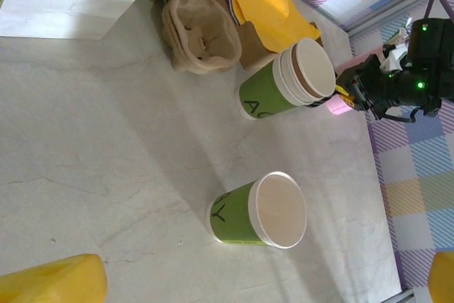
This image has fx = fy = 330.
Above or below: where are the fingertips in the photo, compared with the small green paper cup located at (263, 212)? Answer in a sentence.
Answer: The fingertips appear below the small green paper cup located at (263, 212) in the photo.
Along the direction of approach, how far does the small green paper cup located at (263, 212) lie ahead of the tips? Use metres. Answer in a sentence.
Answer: Along the tool axis, the small green paper cup located at (263, 212) sits beyond the tool tip by 0.226 meters.
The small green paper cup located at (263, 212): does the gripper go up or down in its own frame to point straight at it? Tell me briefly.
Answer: It's down in the gripper's frame.
